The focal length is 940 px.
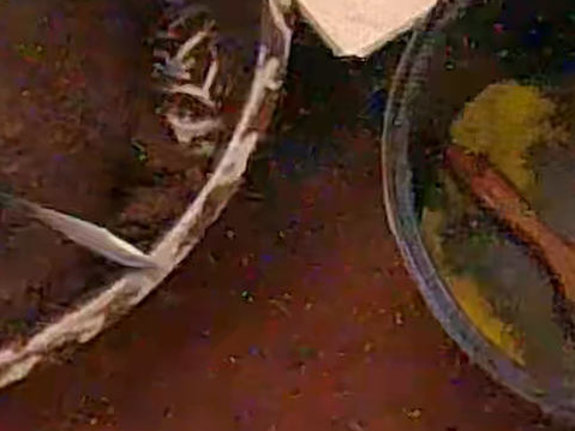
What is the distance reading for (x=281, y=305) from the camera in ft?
1.707

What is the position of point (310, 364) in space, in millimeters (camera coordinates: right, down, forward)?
(13, 80, 518)

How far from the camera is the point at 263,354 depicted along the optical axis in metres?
0.515

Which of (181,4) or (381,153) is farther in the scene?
(181,4)

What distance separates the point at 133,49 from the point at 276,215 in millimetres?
136

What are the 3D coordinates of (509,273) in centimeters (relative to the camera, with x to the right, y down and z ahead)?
(12.4, 3.3, 52.1)

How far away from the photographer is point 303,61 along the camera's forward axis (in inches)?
19.94

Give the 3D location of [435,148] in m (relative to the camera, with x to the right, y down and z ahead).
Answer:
(0.083, -0.037, 0.523)

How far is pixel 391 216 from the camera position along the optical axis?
1.694 ft

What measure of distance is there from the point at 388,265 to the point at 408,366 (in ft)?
0.185

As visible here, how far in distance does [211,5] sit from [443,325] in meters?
0.236

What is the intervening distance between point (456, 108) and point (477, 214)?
6.1 cm

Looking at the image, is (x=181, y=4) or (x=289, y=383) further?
(x=181, y=4)

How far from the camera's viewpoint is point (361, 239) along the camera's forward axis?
0.524m

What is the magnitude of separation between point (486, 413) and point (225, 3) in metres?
0.286

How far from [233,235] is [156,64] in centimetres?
12.3

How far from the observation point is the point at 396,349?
0.524m

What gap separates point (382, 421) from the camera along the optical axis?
519mm

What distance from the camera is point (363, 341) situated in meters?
0.524

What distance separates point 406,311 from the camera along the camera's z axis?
1.716 ft
